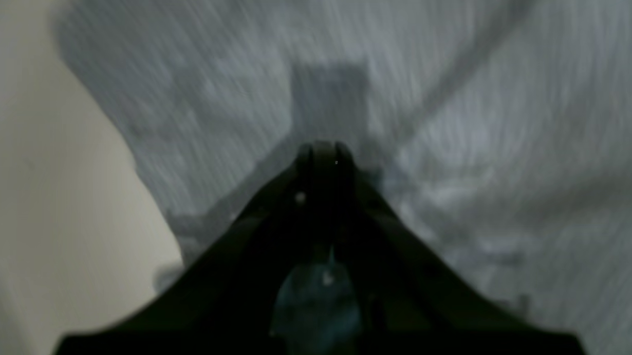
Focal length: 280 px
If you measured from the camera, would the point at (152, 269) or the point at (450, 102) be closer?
point at (450, 102)

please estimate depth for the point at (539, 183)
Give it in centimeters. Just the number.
12.7

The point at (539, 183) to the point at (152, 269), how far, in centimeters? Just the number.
22.9

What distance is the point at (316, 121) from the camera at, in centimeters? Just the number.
15.4

